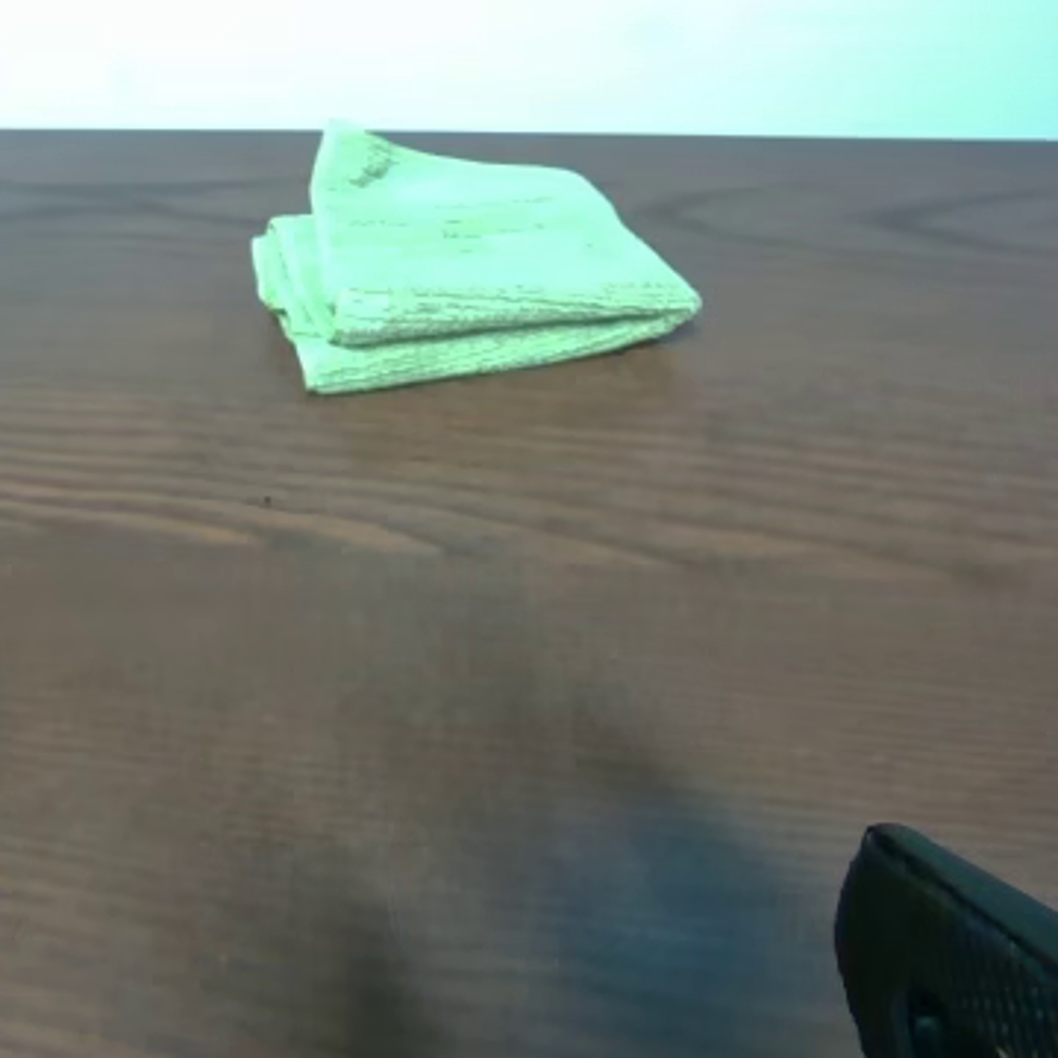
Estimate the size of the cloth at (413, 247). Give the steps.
Physical size ≈ 15.4 cm
Endpoints: (255, 271), (619, 218)
Size in pixels = √((619 − 255)² + (271 − 218)²) = 368 px
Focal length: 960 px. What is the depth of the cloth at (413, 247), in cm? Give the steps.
Depth = focal length × physical size ÷ size in pixels = 960 × 15.4 ÷ 368 = 40.2 cm
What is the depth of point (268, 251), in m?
0.398
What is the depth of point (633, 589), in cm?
29.8
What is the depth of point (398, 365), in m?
0.370
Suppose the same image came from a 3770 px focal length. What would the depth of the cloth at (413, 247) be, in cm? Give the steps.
Depth = focal length × physical size ÷ size in pixels = 3770 × 15.4 ÷ 368 = 157.8 cm
